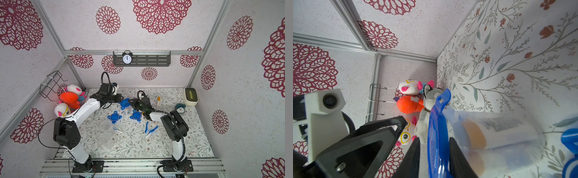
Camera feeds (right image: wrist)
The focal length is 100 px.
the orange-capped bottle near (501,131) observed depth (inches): 4.8
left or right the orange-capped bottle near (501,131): right
